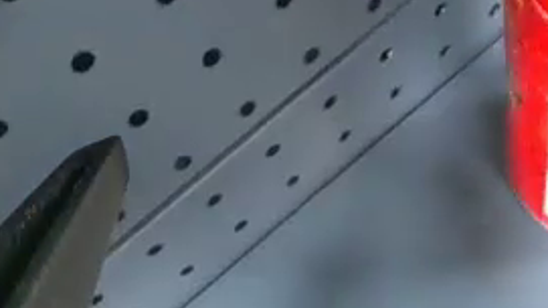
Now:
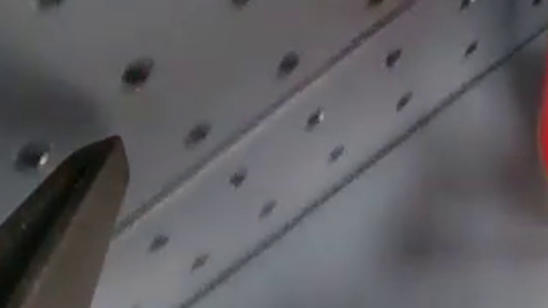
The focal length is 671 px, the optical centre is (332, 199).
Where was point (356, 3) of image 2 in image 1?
[298, 59]
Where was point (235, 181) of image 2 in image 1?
[214, 200]
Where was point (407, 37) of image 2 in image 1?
[342, 84]
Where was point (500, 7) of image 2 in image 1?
[415, 57]
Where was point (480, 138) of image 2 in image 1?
[409, 161]
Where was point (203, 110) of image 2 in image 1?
[185, 146]
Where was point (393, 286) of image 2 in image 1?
[345, 281]
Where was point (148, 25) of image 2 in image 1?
[146, 82]
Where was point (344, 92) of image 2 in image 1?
[296, 127]
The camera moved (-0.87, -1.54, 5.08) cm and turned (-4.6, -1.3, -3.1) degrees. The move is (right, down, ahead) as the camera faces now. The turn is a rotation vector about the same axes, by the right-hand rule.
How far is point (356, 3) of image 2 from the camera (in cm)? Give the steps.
In image 1: (298, 59)
Lens distortion: small
Corrected for the turn = (298, 59) rotated by (4.6, 1.3, 3.1) degrees = (322, 1)
Parallax in x = 322 - 356 = -34 px
Pixels from centre = 322 - 332 = -10 px
Depth = (focal length · move right - pixels from centre · move ahead) / parallax = (671 · (-0.87) - (-10) · 5.08) / (-34) = (-583.77 - (-50.8)) / (-34) = -532.97 / (-34) = 15.7 cm
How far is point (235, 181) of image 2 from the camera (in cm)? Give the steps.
In image 1: (214, 200)
Lens distortion: small
Corrected for the turn = (214, 200) rotated by (4.6, 1.3, 3.1) degrees = (231, 140)
Parallax in y = 140 - 181 = -41 px
Pixels from centre = 140 - 199 = -59 px
Depth = (focal length · move down - pixels from centre · move ahead) / parallax = (671 · (-1.54) - (-59) · 5.08) / (-41) = (-1033.34 - (-299.72)) / (-41) = -733.62 / (-41) = 17.9 cm
